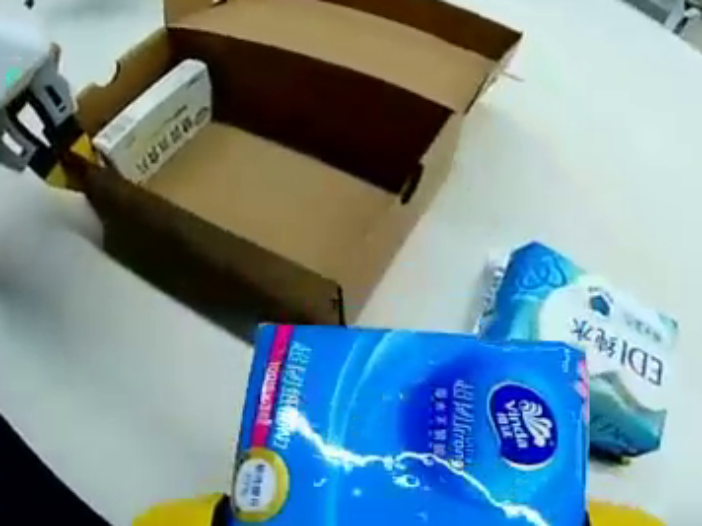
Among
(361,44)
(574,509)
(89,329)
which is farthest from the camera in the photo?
(361,44)

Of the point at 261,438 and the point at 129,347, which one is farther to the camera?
the point at 129,347

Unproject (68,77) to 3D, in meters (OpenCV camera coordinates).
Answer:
(-0.403, -0.278, 0.447)

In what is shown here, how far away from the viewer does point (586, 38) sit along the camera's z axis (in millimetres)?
521

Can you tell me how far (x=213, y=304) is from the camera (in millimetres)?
290

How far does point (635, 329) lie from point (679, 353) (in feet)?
0.426

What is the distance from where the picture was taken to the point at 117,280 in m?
0.299

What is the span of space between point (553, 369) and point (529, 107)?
0.407 m

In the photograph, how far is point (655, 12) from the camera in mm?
1425

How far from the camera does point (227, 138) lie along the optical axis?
0.365 m

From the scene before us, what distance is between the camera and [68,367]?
0.863ft

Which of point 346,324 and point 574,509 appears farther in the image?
point 346,324

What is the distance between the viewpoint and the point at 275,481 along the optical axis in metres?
0.078

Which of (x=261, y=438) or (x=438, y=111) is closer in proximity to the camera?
(x=261, y=438)

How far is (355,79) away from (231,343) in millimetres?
209

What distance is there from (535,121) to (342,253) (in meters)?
0.266

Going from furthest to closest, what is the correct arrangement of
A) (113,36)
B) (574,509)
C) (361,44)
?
1. (113,36)
2. (361,44)
3. (574,509)

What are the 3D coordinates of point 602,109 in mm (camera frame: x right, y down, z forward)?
(304, -204, 424)

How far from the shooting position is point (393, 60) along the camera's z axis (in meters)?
0.308

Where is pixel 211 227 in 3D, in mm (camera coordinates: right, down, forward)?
(-76, -21, 218)

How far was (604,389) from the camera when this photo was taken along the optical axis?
0.204 meters

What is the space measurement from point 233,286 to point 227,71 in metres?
0.197

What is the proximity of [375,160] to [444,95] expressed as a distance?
83 mm
